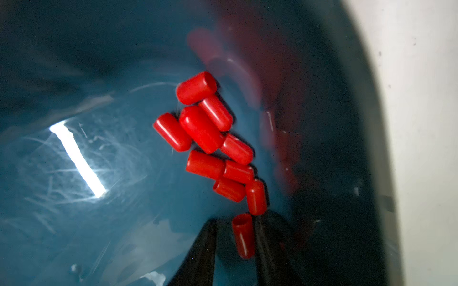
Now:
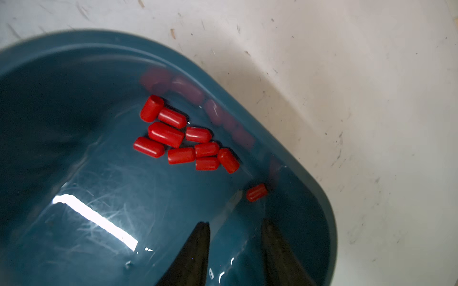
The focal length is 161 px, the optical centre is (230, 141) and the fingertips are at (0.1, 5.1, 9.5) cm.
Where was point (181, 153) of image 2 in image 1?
[206, 163]
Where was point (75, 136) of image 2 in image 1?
[76, 76]
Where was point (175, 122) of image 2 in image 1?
[218, 121]
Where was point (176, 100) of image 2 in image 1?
[230, 91]
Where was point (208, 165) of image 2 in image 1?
[230, 192]
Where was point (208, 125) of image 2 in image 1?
[253, 142]
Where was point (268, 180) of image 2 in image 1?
[290, 237]
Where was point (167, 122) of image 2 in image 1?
[209, 116]
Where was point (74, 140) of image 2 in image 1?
[71, 80]
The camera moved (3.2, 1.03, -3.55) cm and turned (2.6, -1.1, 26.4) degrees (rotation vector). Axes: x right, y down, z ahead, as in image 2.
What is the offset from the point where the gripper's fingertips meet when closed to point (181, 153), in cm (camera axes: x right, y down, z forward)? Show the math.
Match in image 1: (206, 163)
Lens distortion: small
With the camera's turn undone = (206, 163) rotated by (-2.6, 1.1, -26.4) degrees = (223, 178)
Parallax in x = 223 - 181 = 42 px
Pixels from centre = 223 - 230 = -7 px
Depth = (focal length · move right - pixels from centre · move ahead) / parallax = (161 · 3.2 - (-7) · (-3.55)) / 42 = (515.2 - 24.85) / 42 = 490.35 / 42 = 11.7 cm
Right of the camera = (x - centre x) · depth / focal length = (181 - 230) · 11.7 / 161 = -3.6 cm
Down from the camera = (y - centre y) · depth / focal length = (153 - 141) · 11.7 / 161 = 0.9 cm
From the fingertips = (right, down, depth) - fingertips = (-3.6, 0.9, 11.7) - (0.1, 5.1, 9.5) = (-3.7, -4.2, 2.2) cm
Between the fingers? no
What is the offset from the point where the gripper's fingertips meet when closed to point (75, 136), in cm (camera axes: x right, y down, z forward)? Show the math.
Match in image 1: (76, 76)
Lens distortion: small, but non-square pixels can throw off triangulation
Depth ≈ 9.9 cm
Right of the camera = (x - centre x) · depth / focal length = (75 - 230) · 9.9 / 161 = -9.5 cm
Down from the camera = (y - centre y) · depth / focal length = (136 - 141) · 9.9 / 161 = -0.3 cm
From the fingertips = (right, down, depth) - fingertips = (-9.5, -0.3, 9.9) - (0.1, 5.1, 9.5) = (-9.6, -5.4, 0.4) cm
Between the fingers? no
